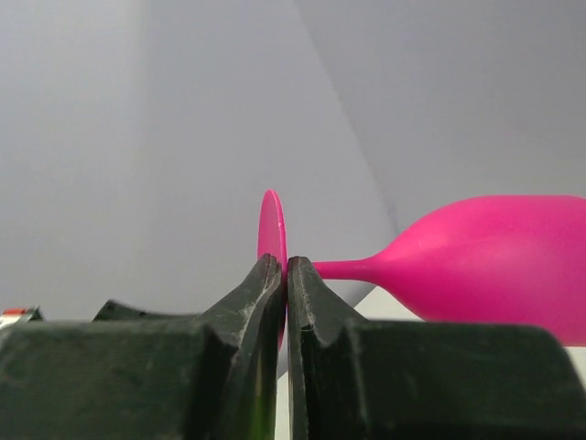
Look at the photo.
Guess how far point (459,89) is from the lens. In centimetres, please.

58.5 centimetres.

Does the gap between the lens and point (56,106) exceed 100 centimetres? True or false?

False.

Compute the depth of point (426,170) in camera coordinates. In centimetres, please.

76.4 centimetres.

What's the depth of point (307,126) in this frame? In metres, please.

0.813 metres.

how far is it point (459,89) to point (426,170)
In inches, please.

8.3 inches.

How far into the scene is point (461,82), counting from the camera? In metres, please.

0.572 metres.

